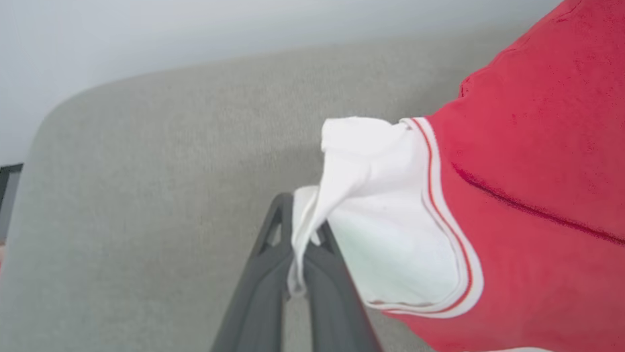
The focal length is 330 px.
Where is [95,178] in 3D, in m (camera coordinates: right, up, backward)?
(-0.220, -0.003, -0.323)

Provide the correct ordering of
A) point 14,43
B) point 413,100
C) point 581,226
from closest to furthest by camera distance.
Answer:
point 581,226 → point 413,100 → point 14,43

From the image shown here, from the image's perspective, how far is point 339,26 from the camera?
0.513 m

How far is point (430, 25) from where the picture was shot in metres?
0.539

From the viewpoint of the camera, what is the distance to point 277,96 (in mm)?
357

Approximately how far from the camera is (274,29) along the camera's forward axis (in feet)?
1.628

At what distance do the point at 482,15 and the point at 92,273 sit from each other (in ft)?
2.147

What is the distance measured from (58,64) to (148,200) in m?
0.356

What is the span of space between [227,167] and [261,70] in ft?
0.432

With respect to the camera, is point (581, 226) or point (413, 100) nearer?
point (581, 226)

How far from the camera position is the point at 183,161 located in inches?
12.78

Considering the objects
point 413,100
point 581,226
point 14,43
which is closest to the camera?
point 581,226

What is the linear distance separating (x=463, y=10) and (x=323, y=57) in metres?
0.306

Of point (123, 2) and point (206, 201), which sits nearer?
point (206, 201)

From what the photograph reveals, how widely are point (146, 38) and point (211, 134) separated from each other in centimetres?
25.8

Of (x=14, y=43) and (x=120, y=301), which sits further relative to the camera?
(x=14, y=43)

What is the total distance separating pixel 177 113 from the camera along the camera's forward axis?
0.353 meters

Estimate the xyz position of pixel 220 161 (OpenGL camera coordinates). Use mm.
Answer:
(-91, 14, -323)

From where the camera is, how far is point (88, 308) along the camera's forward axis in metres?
0.273

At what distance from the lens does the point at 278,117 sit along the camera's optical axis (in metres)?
0.344

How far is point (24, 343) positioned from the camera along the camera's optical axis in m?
0.266

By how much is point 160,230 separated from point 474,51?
39.2cm

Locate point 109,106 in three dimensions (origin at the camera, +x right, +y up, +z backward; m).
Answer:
(-0.238, 0.081, -0.366)
